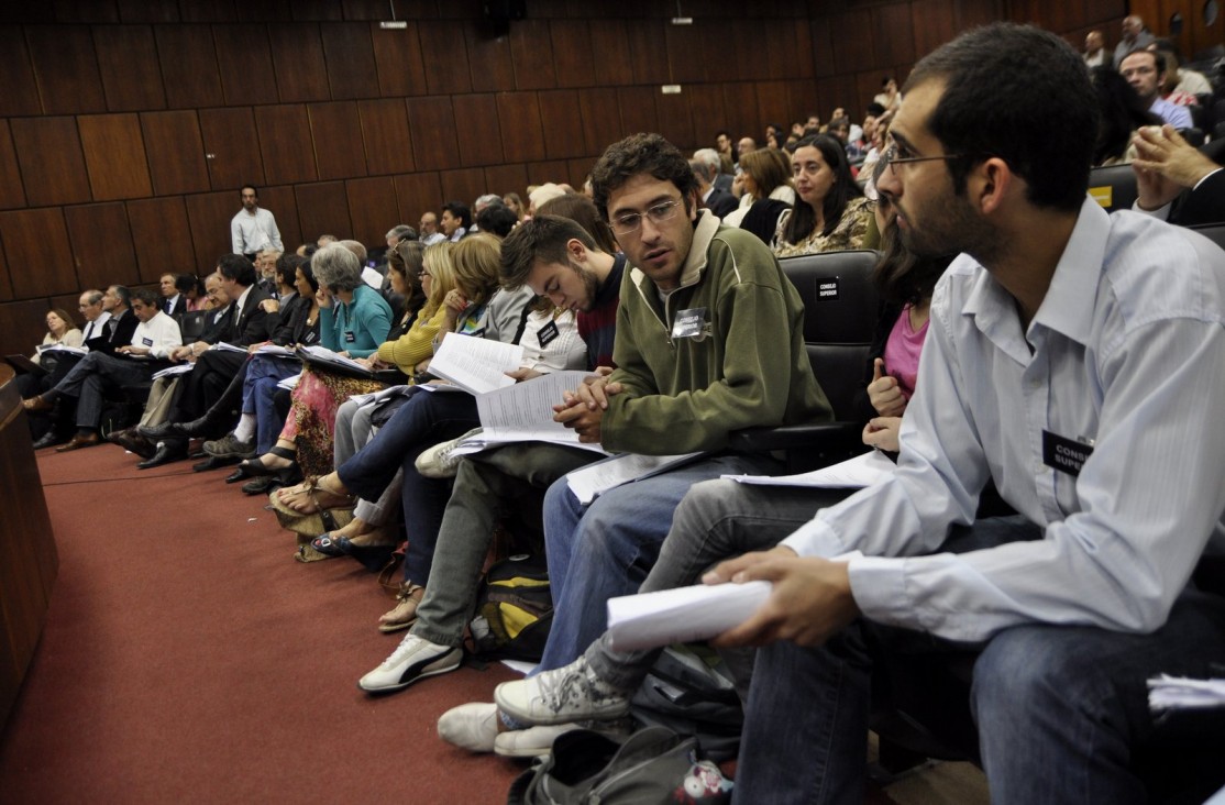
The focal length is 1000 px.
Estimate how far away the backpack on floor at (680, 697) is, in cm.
177.5
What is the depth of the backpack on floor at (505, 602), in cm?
233.2
